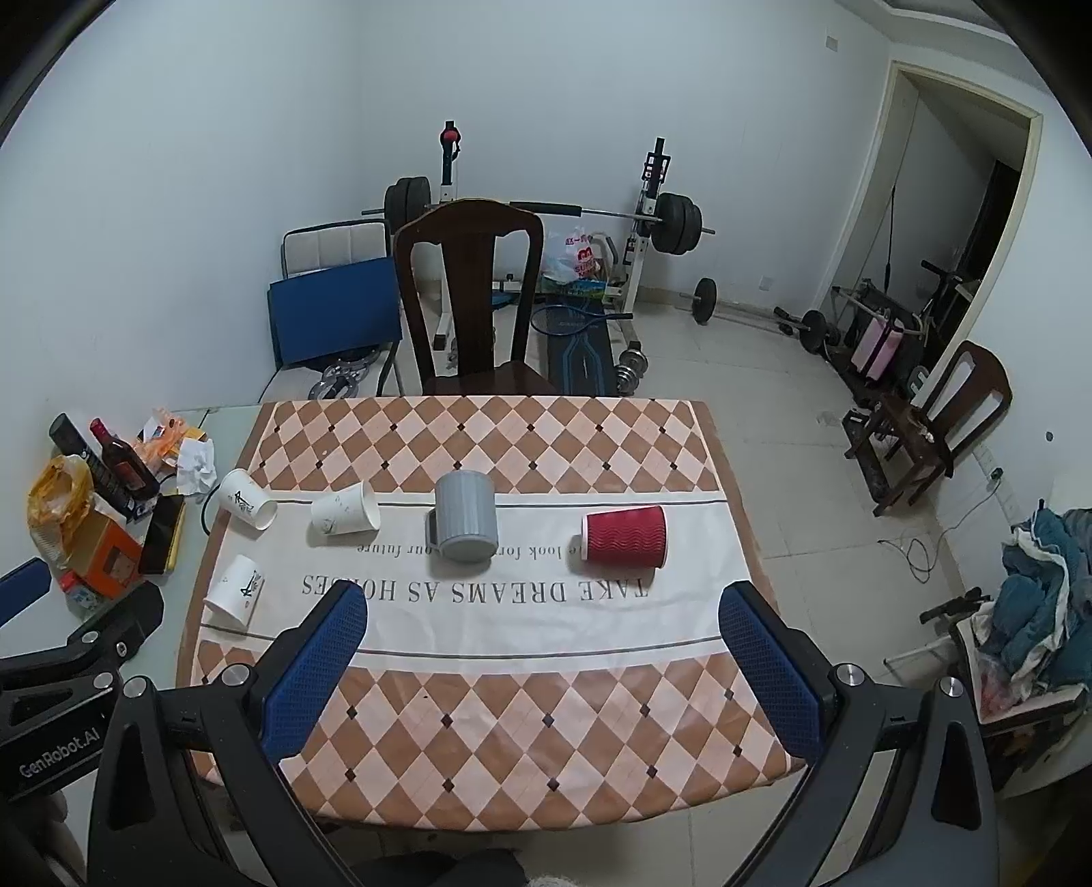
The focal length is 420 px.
(1) Which way do you tap the red ribbed paper cup located at (631, 537), left or right in this view, to open the gap between it and the grey ribbed mug? Format: JSON
Solution: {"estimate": "right"}
(2) Which side of the calligraphy cup located at (233, 595) would I tap, left or right as seen in the image, to move it closer to the red ribbed paper cup located at (631, 537)? Format: JSON
Solution: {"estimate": "left"}
(3) If the grey ribbed mug stays put and the calligraphy cup located at (233, 595) is nudged so they touch, which way is the calligraphy cup located at (233, 595) nudged, left or right, as the camera sees it? Format: JSON
Solution: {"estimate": "right"}
